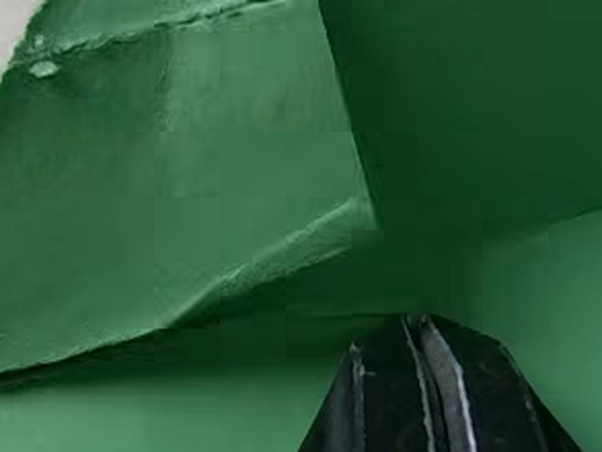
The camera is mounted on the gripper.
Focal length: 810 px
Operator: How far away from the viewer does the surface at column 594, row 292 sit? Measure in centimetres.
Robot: 10.3 centimetres
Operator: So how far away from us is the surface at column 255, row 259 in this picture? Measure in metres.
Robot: 0.091 metres
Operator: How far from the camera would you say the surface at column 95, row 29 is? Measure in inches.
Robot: 3.7 inches
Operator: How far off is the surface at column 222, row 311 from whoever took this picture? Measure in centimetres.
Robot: 9.3 centimetres
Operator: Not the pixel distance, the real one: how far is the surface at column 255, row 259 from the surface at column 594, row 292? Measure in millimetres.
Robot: 45 millimetres
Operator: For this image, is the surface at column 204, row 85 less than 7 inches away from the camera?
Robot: yes
